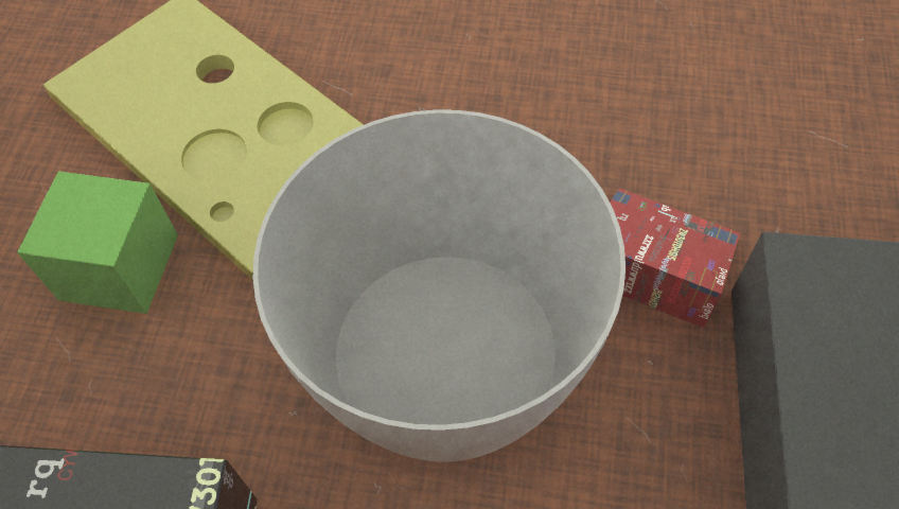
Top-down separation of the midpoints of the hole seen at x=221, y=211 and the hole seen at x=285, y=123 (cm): 5.9
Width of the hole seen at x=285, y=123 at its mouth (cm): 2.9
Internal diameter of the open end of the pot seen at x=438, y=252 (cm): 12.9
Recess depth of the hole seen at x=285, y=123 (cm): 0.5
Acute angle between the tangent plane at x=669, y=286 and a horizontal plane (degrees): 90
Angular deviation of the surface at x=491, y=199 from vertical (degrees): 12
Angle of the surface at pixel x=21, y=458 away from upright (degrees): 90
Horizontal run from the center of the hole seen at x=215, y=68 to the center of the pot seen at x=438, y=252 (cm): 20.3
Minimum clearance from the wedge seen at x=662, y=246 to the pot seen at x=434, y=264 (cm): 1.3
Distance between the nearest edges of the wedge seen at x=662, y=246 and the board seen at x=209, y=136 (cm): 8.8
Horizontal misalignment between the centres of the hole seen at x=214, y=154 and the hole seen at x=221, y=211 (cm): 3.5
